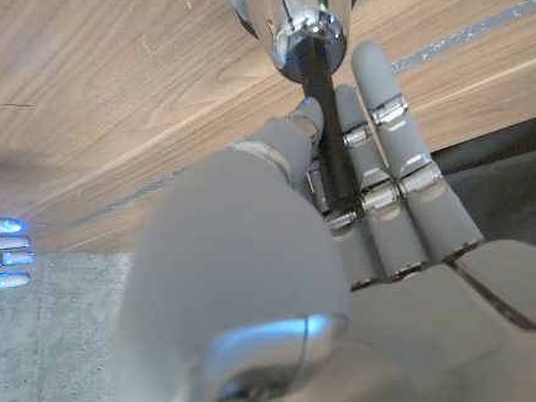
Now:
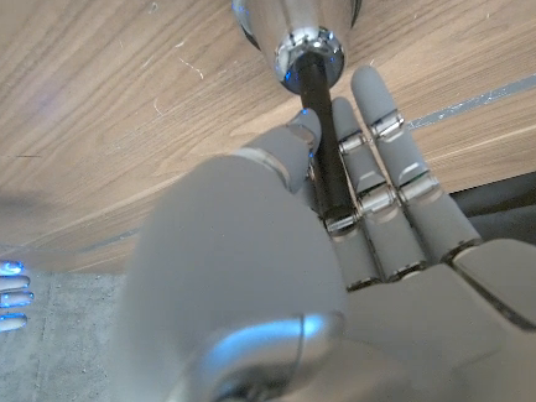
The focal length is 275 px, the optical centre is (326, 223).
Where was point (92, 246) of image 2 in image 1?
[84, 219]
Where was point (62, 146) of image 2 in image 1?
[51, 92]
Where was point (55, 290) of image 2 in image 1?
[48, 269]
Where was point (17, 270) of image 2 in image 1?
[17, 228]
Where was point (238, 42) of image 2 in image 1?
out of view
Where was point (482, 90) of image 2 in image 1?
[462, 25]
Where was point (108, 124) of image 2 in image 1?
[97, 64]
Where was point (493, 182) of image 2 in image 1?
[477, 137]
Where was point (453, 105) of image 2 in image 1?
[435, 43]
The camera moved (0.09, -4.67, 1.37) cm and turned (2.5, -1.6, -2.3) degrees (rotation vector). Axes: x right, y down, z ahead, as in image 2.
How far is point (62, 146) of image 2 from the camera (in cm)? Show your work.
Same point in image 1: (51, 92)
Lens distortion: small, but non-square pixels can throw off triangulation
Depth ~ 26.6 cm
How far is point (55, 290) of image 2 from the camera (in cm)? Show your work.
Same point in image 1: (48, 269)
Lens distortion: small, but non-square pixels can throw off triangulation
Depth ~ 72.6 cm
